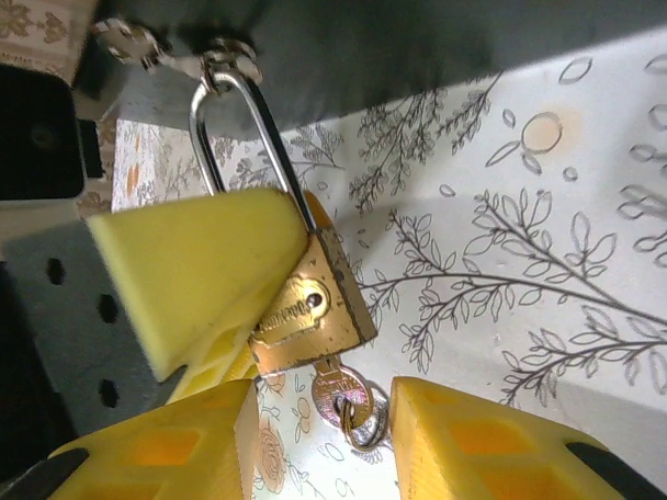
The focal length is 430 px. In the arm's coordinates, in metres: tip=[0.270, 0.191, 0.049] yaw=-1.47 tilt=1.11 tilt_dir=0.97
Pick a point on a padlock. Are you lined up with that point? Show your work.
Padlock: pixel (311, 309)
Where the gripper would land, going straight down: (443, 382)
Offset right in the image ≈ 0.006 m, after correcting for the viewing angle (in raw pixels, the point is left of the landing spot)
Offset up in the image ≈ 0.019 m
Image right, in the arm's axes = (cos(yaw), sin(yaw)) = (cos(-1.47), sin(-1.47)) = (0.101, -0.995)
Image up, in the arm's axes = (-sin(yaw), cos(yaw)) = (0.995, 0.101)
Move = offset right × image right + offset up × image up = 0.006 × (0.101, -0.995) + 0.019 × (0.995, 0.101) = (0.020, -0.004) m
Target = tip + move = (0.270, 0.191) + (0.020, -0.004) = (0.290, 0.187) m
Distance to move = √(0.020² + (-0.004)²) = 0.02040 m
Lined up (within 0.02 m)? 0.02040 ≥ 0.02, so no
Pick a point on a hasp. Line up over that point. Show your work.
Hasp: pixel (223, 60)
Where the gripper would land, going straight down: (443, 382)
Offset right in the image ≈ -0.011 m
Offset up in the image ≈ 0.081 m
Image right, in the arm's axes = (cos(yaw), sin(yaw)) = (cos(-1.47), sin(-1.47)) = (0.101, -0.995)
Image up, in the arm's axes = (-sin(yaw), cos(yaw)) = (0.995, 0.101)
Move = offset right × image right + offset up × image up = -0.011 × (0.101, -0.995) + 0.081 × (0.995, 0.101) = (0.079, 0.019) m
Target = tip + move = (0.270, 0.191) + (0.079, 0.019) = (0.349, 0.210) m
Distance to move = √(0.079² + 0.019²) = 0.081 m
Lined up before moving (within 0.02 m)? 0.081 ≥ 0.02, so no
